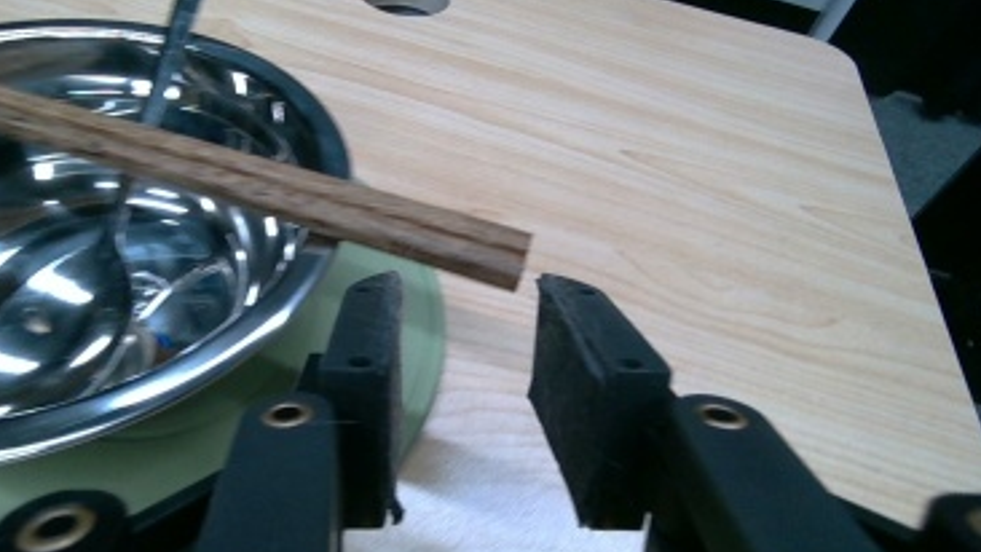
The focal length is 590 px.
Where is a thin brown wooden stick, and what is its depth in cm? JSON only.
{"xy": [475, 247], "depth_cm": 11.5}
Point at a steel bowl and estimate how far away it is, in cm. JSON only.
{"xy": [38, 330], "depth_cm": 14.5}
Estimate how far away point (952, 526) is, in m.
0.053
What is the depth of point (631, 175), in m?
0.241
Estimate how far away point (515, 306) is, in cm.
18.9
